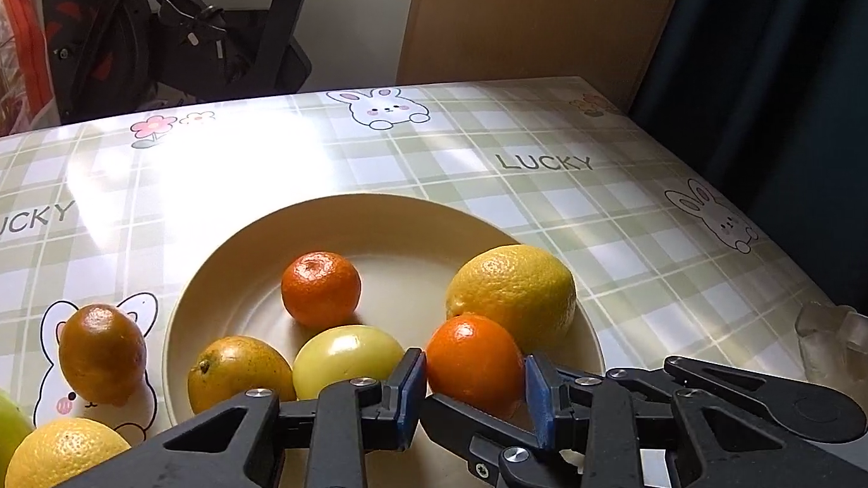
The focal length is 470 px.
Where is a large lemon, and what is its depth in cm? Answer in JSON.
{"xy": [519, 286], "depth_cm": 19.5}
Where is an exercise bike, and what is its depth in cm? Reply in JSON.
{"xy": [126, 26], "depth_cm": 74.6}
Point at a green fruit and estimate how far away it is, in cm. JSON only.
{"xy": [351, 351], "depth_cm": 15.8}
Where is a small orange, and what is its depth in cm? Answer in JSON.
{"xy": [319, 289], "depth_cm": 19.7}
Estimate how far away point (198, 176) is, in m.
0.277
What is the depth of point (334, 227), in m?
0.248
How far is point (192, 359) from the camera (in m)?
0.170
